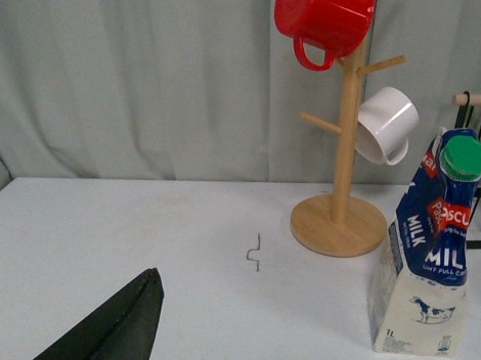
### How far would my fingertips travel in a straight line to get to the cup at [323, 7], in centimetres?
30.4 centimeters

